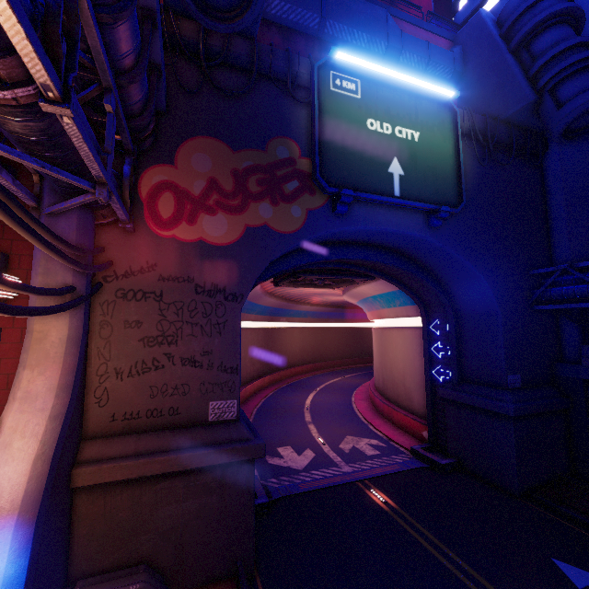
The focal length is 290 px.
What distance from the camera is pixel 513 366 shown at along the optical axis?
14930 millimetres

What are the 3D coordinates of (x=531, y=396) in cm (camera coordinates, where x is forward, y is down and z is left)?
(1471, 508, -1184)

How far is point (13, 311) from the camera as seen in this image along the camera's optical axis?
4.45 metres

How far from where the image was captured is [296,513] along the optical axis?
12461mm

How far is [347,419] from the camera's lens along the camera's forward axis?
82.4 ft

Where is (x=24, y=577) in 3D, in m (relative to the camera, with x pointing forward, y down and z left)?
(5.12, 4.92, 4.70)

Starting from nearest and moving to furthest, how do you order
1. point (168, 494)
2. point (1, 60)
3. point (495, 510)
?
point (1, 60) < point (168, 494) < point (495, 510)

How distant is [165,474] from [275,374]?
108 feet

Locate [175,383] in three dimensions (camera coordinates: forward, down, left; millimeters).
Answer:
(9516, 2870, 3851)

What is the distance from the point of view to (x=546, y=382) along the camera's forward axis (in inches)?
616

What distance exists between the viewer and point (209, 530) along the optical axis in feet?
29.6

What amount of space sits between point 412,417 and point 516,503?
803cm

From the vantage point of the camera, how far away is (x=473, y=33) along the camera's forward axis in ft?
57.8

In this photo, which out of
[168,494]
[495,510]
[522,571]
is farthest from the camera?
[495,510]

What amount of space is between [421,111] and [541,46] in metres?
7.58

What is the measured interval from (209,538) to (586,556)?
41.8 ft

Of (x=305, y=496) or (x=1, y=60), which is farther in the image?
(x=305, y=496)

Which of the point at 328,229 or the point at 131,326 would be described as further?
the point at 328,229

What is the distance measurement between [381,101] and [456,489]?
18.4 m

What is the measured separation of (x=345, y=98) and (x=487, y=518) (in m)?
18.3

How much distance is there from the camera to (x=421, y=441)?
1977 cm

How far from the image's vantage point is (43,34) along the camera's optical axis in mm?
3834

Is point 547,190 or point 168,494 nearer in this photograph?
point 168,494
